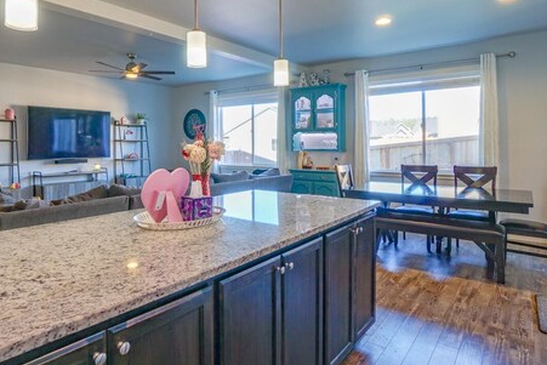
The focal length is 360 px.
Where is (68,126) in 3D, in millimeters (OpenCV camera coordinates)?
(-3655, -996, 6134)

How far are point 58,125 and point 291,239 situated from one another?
5958 millimetres

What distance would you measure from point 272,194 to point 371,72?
12.4ft

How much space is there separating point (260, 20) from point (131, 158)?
460 centimetres

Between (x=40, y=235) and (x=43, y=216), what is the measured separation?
3.78 feet

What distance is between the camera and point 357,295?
2.27 m

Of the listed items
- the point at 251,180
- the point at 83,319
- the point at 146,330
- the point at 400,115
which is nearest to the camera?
the point at 83,319

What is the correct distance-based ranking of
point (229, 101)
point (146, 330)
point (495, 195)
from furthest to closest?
point (229, 101)
point (495, 195)
point (146, 330)

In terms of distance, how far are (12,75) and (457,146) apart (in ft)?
22.8

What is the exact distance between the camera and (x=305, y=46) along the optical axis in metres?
5.13

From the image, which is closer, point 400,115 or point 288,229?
point 288,229

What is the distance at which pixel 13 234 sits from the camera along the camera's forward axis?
1571 mm

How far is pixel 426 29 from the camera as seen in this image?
4461mm

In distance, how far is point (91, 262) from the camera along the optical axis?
3.97 ft

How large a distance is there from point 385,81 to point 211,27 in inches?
117

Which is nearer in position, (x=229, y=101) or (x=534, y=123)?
(x=534, y=123)

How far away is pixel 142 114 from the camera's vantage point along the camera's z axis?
741cm

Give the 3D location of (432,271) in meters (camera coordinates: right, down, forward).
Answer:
(1.55, 0.86, 3.83)

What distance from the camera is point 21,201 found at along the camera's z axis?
8.53ft

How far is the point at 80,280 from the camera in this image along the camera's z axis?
1053mm

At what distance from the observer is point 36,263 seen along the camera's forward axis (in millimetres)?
1187

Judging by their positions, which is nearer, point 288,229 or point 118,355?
point 118,355

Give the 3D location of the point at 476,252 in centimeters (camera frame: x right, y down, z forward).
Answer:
(230, 79, 447)
